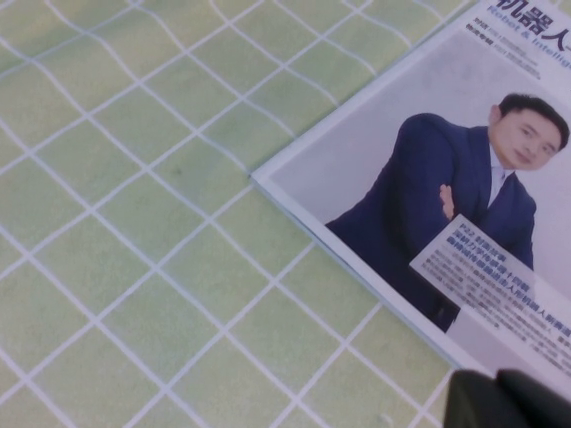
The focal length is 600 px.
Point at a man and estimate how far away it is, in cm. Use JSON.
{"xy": [432, 190], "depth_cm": 35.1}
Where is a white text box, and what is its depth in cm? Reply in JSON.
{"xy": [497, 290], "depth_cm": 32.9}
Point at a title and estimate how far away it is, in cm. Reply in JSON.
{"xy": [534, 21], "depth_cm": 42.8}
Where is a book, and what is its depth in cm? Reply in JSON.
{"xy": [362, 150], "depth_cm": 35.6}
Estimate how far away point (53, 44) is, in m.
0.354
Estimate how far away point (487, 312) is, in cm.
32.2
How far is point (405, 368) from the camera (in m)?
0.302
